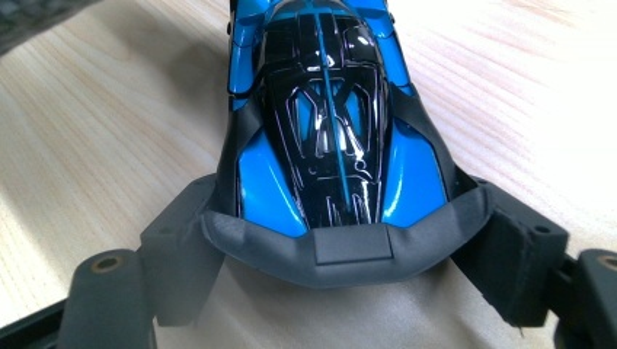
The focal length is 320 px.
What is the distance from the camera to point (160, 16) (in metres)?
0.165

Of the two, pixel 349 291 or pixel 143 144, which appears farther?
pixel 143 144

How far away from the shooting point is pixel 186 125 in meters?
0.128

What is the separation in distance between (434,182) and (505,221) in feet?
0.055

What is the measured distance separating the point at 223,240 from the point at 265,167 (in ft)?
0.068

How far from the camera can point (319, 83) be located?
0.254ft

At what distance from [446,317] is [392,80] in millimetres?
72

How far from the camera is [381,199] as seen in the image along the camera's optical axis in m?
0.080

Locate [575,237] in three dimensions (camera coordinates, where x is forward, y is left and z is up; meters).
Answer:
(0.103, -0.088, -0.021)

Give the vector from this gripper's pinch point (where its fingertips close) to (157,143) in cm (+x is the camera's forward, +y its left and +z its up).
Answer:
(1.2, 6.8, 1.9)

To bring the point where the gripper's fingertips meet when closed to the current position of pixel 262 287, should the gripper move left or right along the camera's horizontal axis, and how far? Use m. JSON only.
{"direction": "left", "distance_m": 0.023}

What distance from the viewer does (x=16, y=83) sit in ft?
0.466

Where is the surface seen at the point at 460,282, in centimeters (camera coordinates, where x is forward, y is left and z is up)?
(9.7, -4.7, -3.4)

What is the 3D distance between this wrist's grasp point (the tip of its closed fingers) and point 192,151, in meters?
0.056

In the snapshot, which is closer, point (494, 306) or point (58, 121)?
point (494, 306)

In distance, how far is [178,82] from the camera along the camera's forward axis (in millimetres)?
141

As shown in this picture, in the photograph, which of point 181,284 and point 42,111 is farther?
point 42,111

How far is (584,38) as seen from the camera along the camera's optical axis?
0.153 m

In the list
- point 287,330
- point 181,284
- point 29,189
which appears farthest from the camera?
point 29,189

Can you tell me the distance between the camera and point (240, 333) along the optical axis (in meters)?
0.090

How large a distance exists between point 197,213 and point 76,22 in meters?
0.162

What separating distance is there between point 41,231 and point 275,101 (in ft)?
0.308

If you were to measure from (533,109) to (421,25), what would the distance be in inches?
2.65

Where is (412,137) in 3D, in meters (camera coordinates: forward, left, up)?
(0.079, -0.026, 0.009)

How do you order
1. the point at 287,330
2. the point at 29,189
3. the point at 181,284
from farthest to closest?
the point at 29,189, the point at 287,330, the point at 181,284

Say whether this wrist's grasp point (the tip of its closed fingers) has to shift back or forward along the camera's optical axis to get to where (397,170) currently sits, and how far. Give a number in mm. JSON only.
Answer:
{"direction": "back", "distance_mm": 27}

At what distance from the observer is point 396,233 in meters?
0.064
